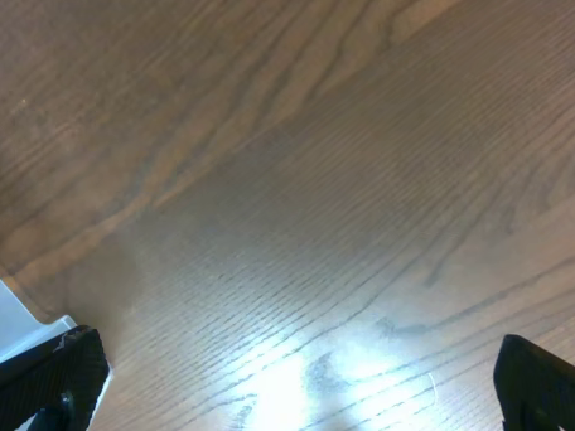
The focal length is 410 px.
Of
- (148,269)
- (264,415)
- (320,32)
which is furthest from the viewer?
(264,415)

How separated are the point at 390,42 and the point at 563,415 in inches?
11.21

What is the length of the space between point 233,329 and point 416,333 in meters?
0.15

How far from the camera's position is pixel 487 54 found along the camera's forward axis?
0.30 metres

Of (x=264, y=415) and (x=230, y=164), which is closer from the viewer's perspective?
(x=230, y=164)

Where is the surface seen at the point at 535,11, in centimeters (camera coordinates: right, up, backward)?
(18.6, 15.3, -30.0)

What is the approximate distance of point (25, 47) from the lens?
29.8cm

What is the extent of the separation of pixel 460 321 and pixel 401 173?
13.8cm

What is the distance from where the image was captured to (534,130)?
1.036 ft

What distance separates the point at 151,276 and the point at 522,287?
1.007 ft

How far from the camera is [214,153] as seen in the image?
0.31 meters

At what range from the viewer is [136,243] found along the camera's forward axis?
325 mm

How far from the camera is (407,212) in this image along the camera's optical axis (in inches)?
12.80

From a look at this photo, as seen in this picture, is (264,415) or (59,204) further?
(264,415)

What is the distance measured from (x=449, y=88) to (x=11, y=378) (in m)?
0.32

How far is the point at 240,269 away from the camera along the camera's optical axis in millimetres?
330

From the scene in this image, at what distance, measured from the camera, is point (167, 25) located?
0.975ft

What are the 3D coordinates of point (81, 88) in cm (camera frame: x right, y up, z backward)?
(-15.3, 9.4, -30.4)

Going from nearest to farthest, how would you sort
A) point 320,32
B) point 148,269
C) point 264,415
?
point 320,32, point 148,269, point 264,415

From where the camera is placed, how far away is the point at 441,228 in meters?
0.33

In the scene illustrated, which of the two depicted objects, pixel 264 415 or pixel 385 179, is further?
pixel 264 415

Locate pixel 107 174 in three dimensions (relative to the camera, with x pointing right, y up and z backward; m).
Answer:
(-0.138, 0.031, -0.315)

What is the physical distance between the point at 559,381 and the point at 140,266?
1.003ft
